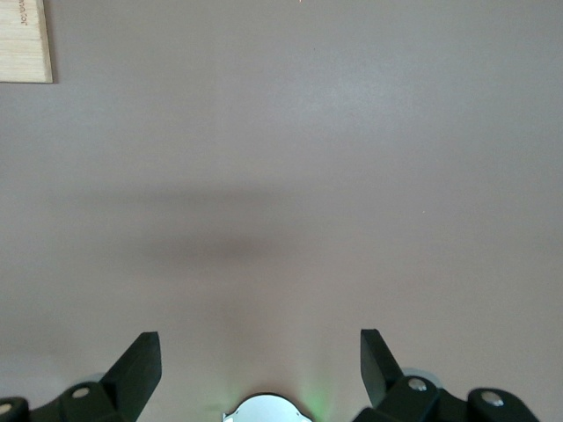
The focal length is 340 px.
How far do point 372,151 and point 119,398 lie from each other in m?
0.542

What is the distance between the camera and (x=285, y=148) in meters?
0.589

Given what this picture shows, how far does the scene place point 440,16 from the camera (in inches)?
21.02

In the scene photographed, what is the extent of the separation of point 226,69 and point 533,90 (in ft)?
1.664

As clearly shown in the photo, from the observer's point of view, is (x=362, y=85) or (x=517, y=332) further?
(x=517, y=332)

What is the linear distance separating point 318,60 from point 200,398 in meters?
0.701

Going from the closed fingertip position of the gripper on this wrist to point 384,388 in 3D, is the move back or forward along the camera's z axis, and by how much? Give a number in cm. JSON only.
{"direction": "back", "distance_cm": 4.9}

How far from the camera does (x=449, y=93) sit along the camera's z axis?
1.836ft

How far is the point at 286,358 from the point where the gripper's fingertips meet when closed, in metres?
0.570

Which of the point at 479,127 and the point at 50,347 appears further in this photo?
the point at 50,347

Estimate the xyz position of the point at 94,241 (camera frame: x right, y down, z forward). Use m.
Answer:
(-0.357, 0.055, 0.639)

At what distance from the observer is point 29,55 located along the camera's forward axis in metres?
0.552

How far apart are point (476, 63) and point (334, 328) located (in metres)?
0.528

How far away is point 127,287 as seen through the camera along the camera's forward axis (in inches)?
25.92

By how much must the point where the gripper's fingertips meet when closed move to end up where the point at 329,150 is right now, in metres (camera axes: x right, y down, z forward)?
(0.090, -0.166, 0.424)

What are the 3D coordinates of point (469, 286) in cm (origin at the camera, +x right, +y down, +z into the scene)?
(34.8, 13.9, 63.5)

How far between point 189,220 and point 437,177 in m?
0.449

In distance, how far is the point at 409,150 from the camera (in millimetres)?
583

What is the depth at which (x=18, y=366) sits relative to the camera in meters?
0.707

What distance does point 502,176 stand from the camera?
58.7 centimetres

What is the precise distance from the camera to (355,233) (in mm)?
620

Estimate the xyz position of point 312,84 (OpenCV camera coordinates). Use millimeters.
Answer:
(48, -212, 564)

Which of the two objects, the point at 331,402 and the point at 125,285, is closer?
the point at 125,285

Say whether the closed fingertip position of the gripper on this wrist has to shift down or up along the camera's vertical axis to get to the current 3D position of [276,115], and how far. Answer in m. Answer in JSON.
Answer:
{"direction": "up", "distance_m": 0.224}

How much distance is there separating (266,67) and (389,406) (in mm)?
554
